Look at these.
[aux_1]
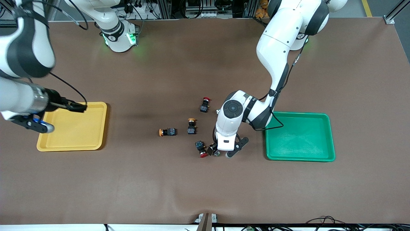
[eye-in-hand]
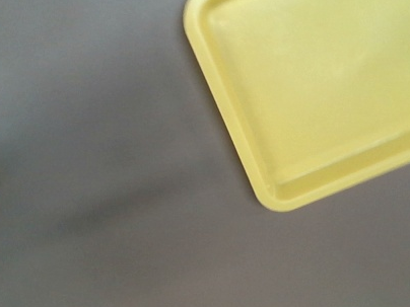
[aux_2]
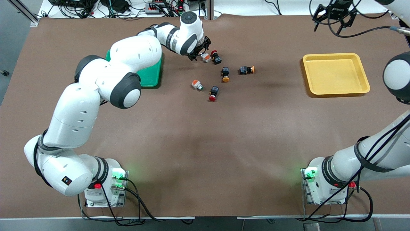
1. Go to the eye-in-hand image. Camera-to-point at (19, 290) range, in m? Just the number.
0.512
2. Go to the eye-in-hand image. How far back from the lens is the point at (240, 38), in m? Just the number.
0.422
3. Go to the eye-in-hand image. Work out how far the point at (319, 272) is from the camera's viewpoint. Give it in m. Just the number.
0.532
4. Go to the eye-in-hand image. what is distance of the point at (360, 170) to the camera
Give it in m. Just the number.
0.454
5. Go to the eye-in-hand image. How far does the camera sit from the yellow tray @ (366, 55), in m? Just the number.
0.435
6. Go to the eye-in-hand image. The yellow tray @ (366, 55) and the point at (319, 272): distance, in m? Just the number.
0.289
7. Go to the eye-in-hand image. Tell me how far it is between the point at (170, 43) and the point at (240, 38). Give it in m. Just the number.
0.074
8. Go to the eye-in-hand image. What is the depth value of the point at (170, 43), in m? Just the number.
0.419
